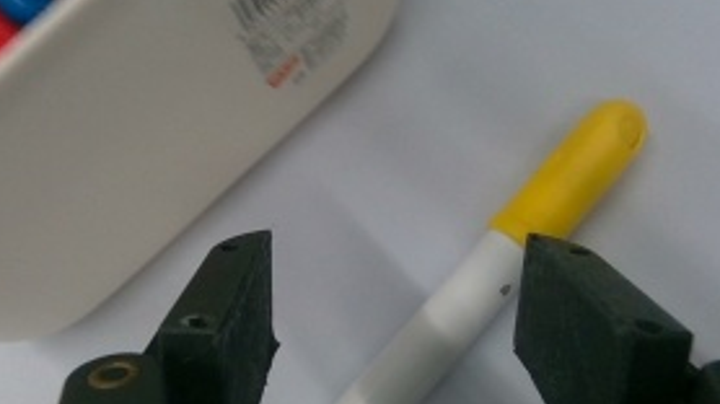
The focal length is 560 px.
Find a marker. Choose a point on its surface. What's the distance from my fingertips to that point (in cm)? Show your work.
Where the fingertips would meet: pixel (386, 266), depth ≈ 11.2 cm
Marker: pixel (467, 299), depth ≈ 13.3 cm
Ahead = object depth - fingertip depth = 13.3 - 11.2 = 2.1 cm
Right of the fingertips ≈ 2.1 cm
Down from the fingertips ≈ 0.9 cm
Straight-line distance = sqrt(ahead^2 + right^2 + down^2) = sqrt(2.1^2 + 2.1^2 + 0.9^2) = 3.1 cm
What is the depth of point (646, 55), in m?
0.15
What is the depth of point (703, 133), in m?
0.14
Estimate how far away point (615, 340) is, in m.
0.07
